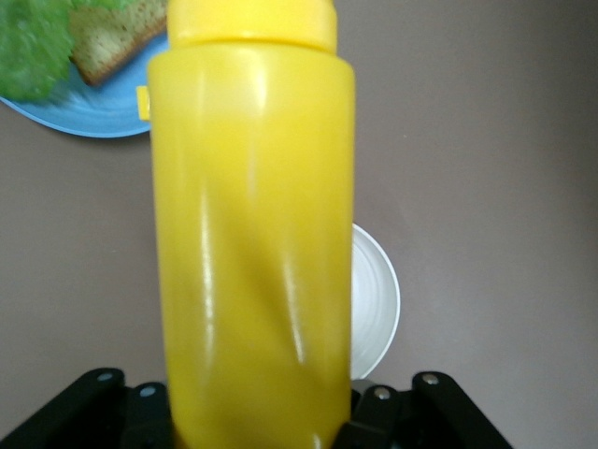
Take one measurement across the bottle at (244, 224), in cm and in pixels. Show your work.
Real span ~ 4.4 cm
Edges: (156, 224), (350, 224)
Span in the image = 350 - 156 = 194 px
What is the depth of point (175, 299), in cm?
8.0
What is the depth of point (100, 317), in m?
0.33
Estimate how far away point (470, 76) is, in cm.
31.9
